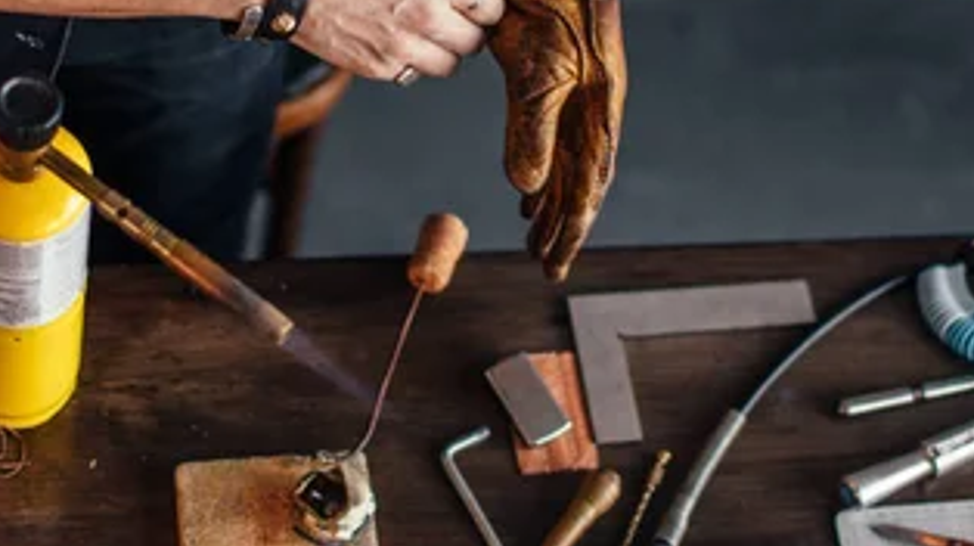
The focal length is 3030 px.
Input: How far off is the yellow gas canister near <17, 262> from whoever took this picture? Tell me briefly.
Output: The yellow gas canister near <17, 262> sits 164 centimetres from the camera.
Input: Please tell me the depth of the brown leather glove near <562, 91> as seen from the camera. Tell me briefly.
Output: The brown leather glove near <562, 91> is at a depth of 177 centimetres.
